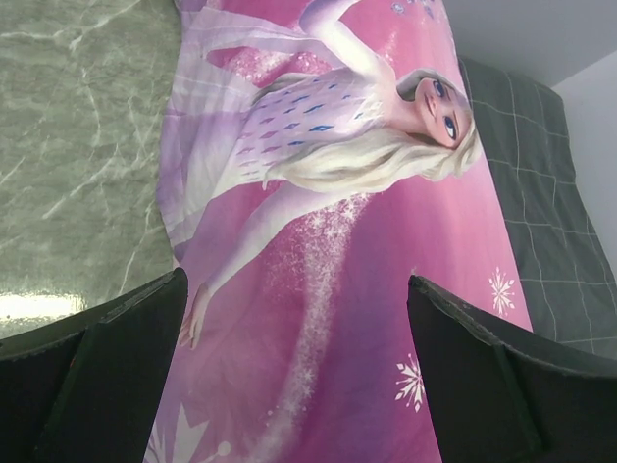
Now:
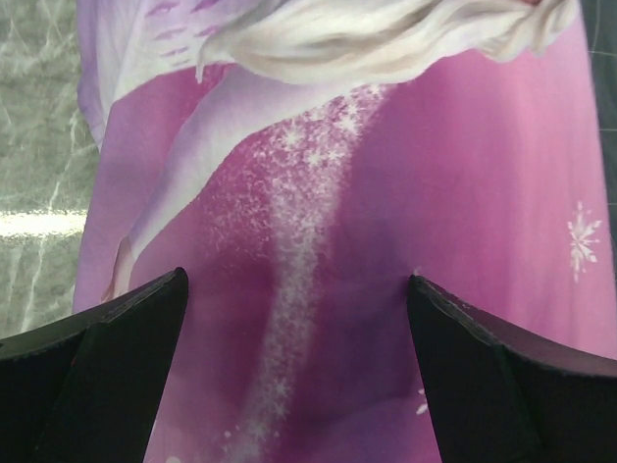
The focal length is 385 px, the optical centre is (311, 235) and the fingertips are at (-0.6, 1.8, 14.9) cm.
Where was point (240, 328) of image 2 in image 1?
[282, 334]
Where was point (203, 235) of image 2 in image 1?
[262, 277]
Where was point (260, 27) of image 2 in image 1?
[301, 163]
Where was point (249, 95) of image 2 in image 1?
[294, 197]
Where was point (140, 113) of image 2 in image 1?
[225, 206]
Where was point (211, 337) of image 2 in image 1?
[264, 341]
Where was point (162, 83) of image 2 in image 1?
[240, 189]
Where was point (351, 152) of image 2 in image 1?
[350, 230]
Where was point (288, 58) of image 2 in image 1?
[316, 178]
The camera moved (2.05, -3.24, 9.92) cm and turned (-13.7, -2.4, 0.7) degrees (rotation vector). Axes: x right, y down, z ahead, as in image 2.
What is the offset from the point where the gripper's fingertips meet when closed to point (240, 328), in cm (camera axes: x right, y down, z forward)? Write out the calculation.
Match in image 1: (282, 334)
Lens distortion: small
With the camera's turn undone = (282, 334) rotated by (13.7, 2.4, -0.7) degrees = (300, 240)
Parallax in y = 240 - 328 = -88 px
Pixels from centre = 240 - 235 = 5 px
Depth = (focal length * move down - pixels from centre * move ahead) / parallax = (385 * (-3.24) - 5 * 9.92) / (-88) = (-1247.4 - 49.6) / (-88) = -1297 / (-88) = 14.7 cm
Right of the camera = (x - centre x) * depth / focal length = (240 - 311) * 14.7 / 385 = -2.7 cm
Down from the camera = (y - centre y) * depth / focal length = (328 - 235) * 14.7 / 385 = 3.6 cm
Offset = (right, down, depth) - fingertips = (-2.7, 3.6, 14.7) - (-0.6, 1.8, 14.9) = (-2.1, 1.8, -0.2) cm
Would closing now pinch that exact spot? maybe
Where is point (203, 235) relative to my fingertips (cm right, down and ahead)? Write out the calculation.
Match in image 1: (262, 277)
Lens distortion: small
With the camera's turn undone = (262, 277) rotated by (13.7, 2.4, -0.7) degrees = (278, 185)
Parallax in x = 278 - 203 = 75 px
Pixels from centre = 278 - 311 = -33 px
Depth = (focal length * move right - pixels from centre * move ahead) / parallax = (385 * 2.05 - (-33) * 9.92) / 75 = (789.25 - (-327.36)) / 75 = 1116.61 / 75 = 14.9 cm
Right of the camera = (x - centre x) * depth / focal length = (203 - 311) * 14.9 / 385 = -4.2 cm
Down from the camera = (y - centre y) * depth / focal length = (235 - 235) * 14.9 / 385 = 0.0 cm
Offset = (right, down, depth) - fingertips = (-4.2, 0.0, 14.9) - (-0.6, 1.8, 14.9) = (-3.6, -1.8, 0.0) cm
Would closing now pinch that exact spot? maybe
